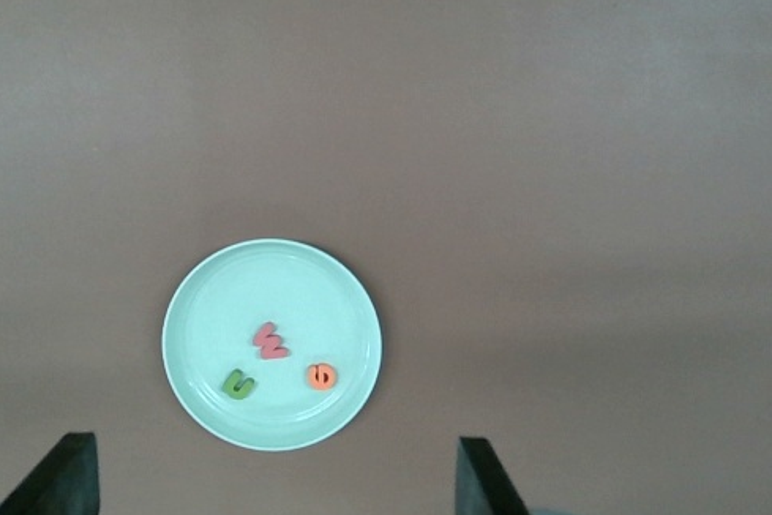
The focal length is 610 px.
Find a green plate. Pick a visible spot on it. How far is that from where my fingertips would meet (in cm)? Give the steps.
Where the fingertips would meet: at (282, 451), depth ≈ 16.4 cm
Green plate: at (272, 281), depth ≈ 56.3 cm
Ahead = object depth - fingertip depth = 56.3 - 16.4 = 39.9 cm
Right of the fingertips ≈ -3.6 cm
Down from the fingertips ≈ -1.0 cm
Straight-line distance = √(ahead² + right² + down²) = √(39.9² + (-3.6)² + (-1.0)²) = 40.1 cm
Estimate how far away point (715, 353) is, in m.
0.566
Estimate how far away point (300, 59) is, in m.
0.540
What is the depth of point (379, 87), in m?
0.542
